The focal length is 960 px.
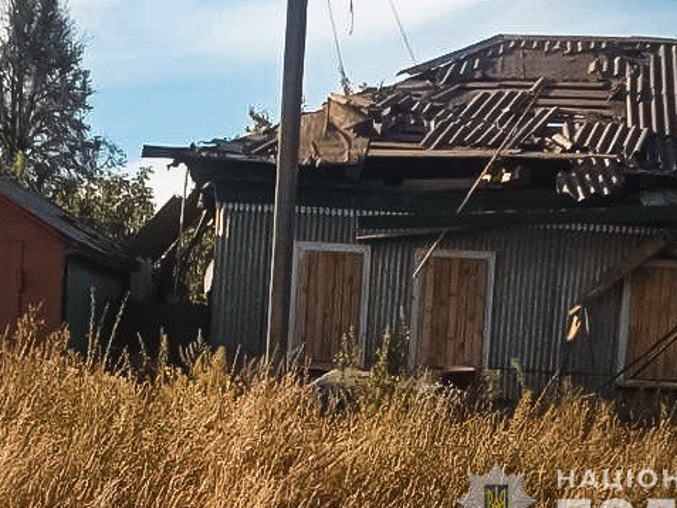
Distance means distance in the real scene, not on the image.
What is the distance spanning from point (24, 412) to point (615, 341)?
8.89 metres

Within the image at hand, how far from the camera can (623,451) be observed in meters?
7.44

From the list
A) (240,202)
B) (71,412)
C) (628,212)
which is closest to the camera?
(71,412)

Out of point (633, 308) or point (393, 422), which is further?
point (633, 308)

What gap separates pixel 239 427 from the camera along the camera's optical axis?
6681 millimetres

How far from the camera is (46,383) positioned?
702 centimetres

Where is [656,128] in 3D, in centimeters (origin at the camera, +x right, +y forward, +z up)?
(445, 1363, 176)

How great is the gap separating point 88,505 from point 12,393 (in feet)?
4.75

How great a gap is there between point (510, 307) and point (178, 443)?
748 cm

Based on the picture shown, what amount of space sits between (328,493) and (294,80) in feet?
13.7

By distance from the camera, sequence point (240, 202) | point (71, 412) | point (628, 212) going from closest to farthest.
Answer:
point (71, 412) → point (628, 212) → point (240, 202)

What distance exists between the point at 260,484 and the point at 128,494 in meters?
0.85

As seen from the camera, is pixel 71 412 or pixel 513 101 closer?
pixel 71 412

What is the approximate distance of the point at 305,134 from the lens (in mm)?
13014

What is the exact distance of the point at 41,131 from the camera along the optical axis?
2806cm

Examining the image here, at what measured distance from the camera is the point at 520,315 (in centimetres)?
1320

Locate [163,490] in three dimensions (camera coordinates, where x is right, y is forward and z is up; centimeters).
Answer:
(-112, 617, -151)

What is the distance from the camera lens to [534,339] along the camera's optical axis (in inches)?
520

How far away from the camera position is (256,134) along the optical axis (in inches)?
530

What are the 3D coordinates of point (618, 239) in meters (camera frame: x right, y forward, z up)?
(3.76, 13.13, 0.20)

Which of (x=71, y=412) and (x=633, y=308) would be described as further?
(x=633, y=308)

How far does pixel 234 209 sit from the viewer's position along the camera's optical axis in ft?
42.7

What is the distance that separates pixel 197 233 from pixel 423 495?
9.77 metres
